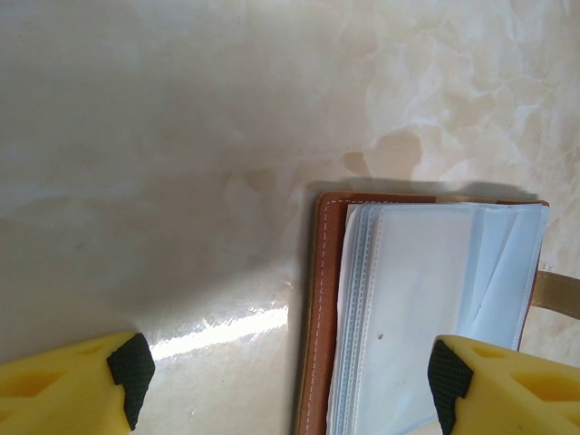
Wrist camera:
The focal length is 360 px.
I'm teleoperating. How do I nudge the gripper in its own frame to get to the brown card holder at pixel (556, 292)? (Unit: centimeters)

14.8 to the right, 4.8 down, 8.8 forward

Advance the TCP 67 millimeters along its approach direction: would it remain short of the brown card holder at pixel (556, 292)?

yes

